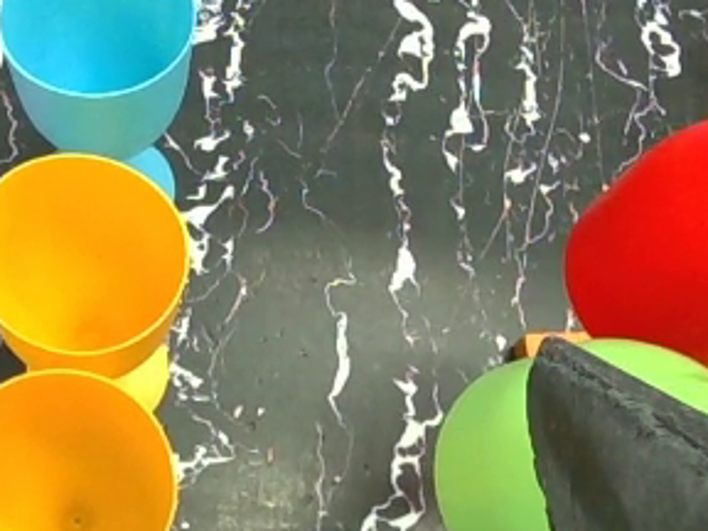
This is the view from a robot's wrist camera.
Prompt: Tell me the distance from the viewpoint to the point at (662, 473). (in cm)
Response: approx. 10.4 centimetres

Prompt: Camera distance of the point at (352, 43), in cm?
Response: approx. 61.5 centimetres

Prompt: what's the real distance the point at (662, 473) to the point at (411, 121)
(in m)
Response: approx. 0.509 metres

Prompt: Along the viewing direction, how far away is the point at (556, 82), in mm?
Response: approx. 633 millimetres

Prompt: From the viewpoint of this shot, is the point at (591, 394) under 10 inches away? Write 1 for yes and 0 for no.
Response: 1

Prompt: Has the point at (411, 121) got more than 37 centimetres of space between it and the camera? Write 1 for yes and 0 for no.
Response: 1

